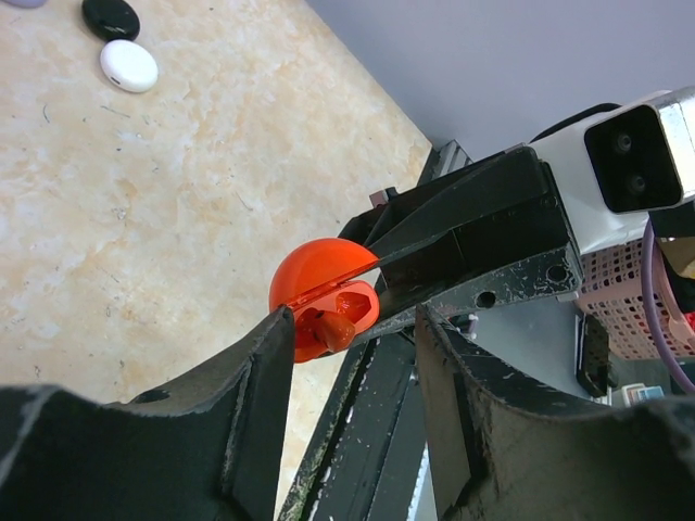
**Question:** Which is further off, the charging case near x=316, y=270 or the spot at x=572, y=295?
**Answer:** The spot at x=572, y=295

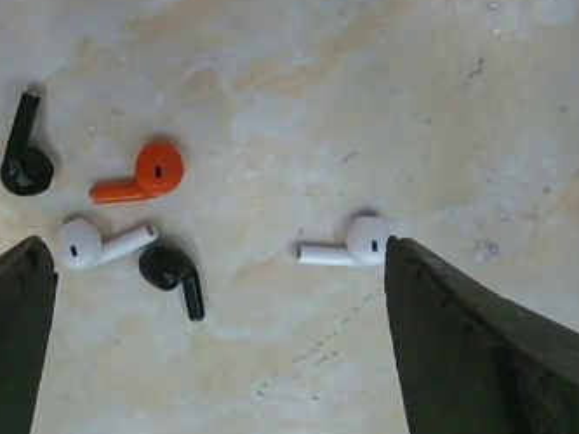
**Question:** Which is further off, the central orange earbud near x=143, y=174 or the spot at x=407, y=308?
**Answer:** The central orange earbud near x=143, y=174

